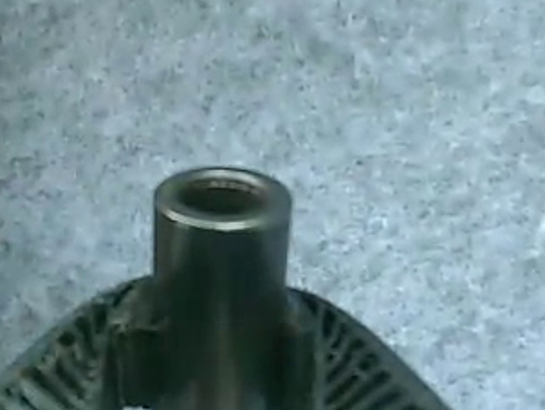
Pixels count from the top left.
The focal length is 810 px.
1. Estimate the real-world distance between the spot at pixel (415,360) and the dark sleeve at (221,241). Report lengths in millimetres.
89
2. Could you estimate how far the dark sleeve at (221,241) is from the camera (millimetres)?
100
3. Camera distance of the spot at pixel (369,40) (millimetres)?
192
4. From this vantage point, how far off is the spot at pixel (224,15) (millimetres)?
204
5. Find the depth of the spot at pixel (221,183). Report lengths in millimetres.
110
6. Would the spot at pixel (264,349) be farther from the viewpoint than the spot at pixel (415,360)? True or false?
false
